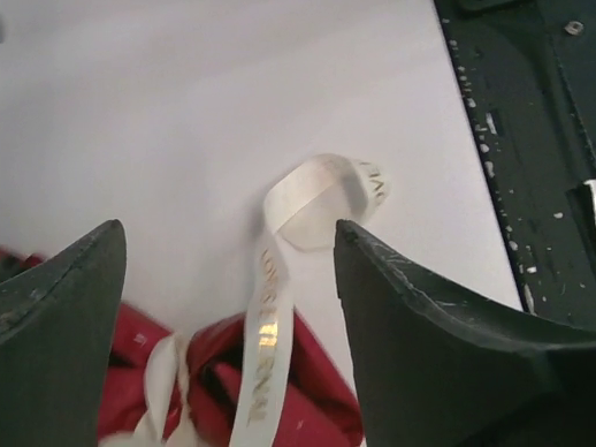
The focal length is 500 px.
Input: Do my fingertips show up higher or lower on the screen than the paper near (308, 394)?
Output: higher
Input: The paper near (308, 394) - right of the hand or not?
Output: yes
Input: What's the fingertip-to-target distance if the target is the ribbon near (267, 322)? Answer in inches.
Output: 5.0
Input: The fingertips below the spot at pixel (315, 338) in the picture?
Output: no
